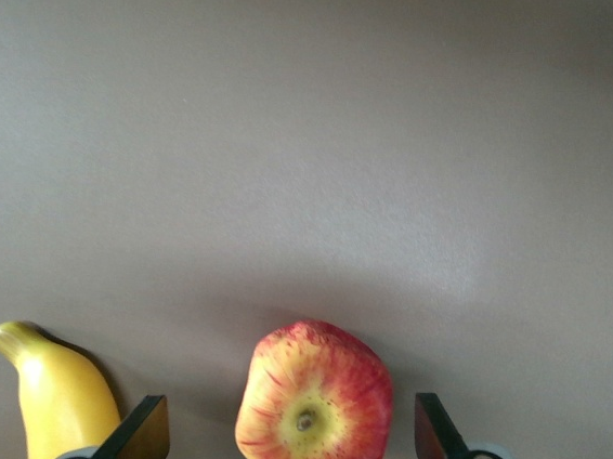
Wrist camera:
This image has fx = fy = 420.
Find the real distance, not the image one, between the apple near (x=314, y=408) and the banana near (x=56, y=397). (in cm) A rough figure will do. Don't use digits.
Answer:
thirteen centimetres
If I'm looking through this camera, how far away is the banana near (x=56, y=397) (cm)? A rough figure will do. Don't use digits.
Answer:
twenty centimetres
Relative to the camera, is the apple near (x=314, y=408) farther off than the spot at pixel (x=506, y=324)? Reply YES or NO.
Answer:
NO
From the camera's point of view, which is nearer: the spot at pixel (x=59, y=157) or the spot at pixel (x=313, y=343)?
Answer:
the spot at pixel (x=313, y=343)
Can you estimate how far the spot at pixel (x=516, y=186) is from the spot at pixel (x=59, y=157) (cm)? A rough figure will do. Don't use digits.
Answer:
twenty-five centimetres
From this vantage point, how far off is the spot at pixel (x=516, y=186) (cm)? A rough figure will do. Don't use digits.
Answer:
twenty-two centimetres
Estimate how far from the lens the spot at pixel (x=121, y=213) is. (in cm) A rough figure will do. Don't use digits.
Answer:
twenty-three centimetres
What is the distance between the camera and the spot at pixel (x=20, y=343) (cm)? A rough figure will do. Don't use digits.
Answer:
twenty-two centimetres
